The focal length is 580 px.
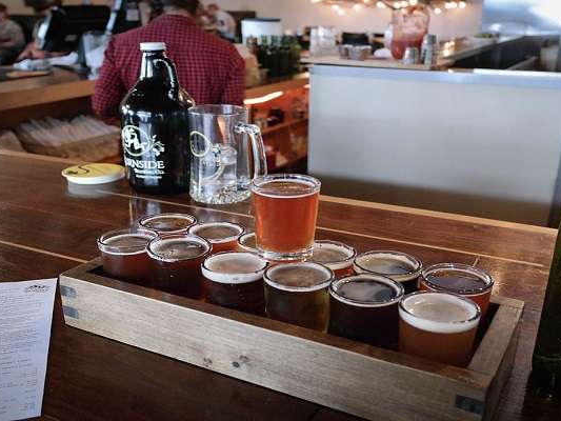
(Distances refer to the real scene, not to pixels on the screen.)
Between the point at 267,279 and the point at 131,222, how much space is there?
0.61 m

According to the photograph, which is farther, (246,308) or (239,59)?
(239,59)

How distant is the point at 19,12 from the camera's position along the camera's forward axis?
8802mm

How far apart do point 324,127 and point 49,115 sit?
170 cm

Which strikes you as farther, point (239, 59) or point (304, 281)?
point (239, 59)

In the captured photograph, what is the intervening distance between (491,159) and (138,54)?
1.65 meters

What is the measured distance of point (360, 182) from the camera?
2965 millimetres

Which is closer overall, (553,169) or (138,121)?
(138,121)

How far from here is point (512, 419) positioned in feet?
2.16

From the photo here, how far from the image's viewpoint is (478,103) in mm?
2531

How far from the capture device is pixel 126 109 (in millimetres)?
1282

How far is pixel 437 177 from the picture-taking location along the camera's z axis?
275 centimetres

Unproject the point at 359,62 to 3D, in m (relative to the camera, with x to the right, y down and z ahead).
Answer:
(0.37, -0.70, 2.74)

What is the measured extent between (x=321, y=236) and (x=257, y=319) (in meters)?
0.50

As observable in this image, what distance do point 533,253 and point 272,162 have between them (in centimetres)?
335

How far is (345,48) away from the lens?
3.03 meters

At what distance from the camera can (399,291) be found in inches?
27.6

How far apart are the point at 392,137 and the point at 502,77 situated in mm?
582

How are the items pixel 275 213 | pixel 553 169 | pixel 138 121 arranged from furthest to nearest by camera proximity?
1. pixel 553 169
2. pixel 138 121
3. pixel 275 213

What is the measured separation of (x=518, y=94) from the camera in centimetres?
244

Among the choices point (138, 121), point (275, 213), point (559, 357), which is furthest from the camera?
point (138, 121)

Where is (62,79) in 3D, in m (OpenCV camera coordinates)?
(-1.21, -0.73, 3.19)

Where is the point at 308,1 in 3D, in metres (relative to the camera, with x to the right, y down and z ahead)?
(0.50, -3.69, 10.17)
